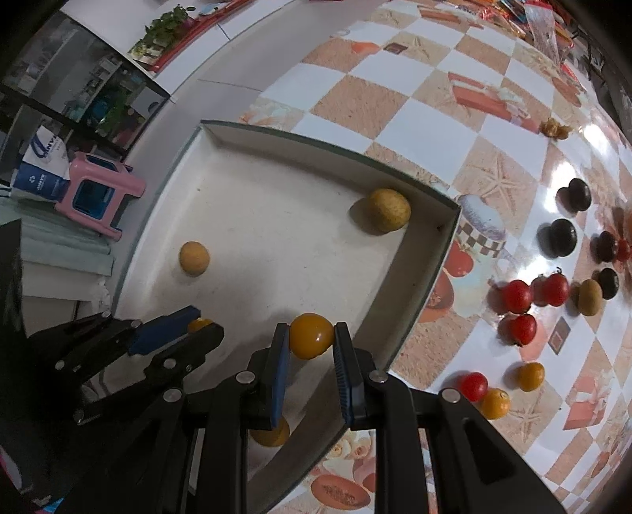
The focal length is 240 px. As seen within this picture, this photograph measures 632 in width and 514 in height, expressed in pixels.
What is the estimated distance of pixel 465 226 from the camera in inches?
5.43

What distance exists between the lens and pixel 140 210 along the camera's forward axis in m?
1.026

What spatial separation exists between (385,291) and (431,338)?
0.043 m

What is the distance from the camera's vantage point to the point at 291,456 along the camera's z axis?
0.143 m

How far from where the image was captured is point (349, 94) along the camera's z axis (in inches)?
6.76

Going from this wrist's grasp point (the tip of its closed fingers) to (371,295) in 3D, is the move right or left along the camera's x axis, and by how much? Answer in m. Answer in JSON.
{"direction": "right", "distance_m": 0.037}

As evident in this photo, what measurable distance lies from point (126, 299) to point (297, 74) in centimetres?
27.6

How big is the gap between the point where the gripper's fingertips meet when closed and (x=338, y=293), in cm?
3.5

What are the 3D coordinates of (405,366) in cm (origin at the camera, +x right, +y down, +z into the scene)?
(6.0, 6.1, 13.8)

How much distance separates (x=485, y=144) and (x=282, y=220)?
174 millimetres

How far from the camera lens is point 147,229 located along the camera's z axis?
0.568ft

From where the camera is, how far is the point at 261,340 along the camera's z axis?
16.0 centimetres

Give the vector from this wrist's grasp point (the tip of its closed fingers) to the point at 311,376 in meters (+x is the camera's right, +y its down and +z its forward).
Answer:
(0.000, 0.033, 0.020)

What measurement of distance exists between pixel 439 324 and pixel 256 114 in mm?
233

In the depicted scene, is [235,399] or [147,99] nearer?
[235,399]

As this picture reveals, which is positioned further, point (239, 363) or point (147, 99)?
point (147, 99)

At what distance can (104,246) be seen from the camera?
102.8 cm

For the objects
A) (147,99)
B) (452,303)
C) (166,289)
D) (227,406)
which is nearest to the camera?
(227,406)

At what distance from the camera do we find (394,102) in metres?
0.160

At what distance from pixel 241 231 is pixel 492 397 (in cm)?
21.2

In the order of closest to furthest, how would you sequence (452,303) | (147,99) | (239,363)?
(452,303) < (239,363) < (147,99)

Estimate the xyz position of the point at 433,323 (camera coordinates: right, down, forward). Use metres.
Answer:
(0.078, 0.034, 0.137)

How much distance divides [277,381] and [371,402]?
0.108 feet

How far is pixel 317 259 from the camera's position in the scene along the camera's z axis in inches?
6.21

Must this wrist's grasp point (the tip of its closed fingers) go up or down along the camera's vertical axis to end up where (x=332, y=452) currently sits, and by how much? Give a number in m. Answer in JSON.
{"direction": "down", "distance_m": 0.097}

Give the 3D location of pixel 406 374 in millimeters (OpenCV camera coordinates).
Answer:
(62, 66, 137)

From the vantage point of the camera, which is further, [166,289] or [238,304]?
[166,289]
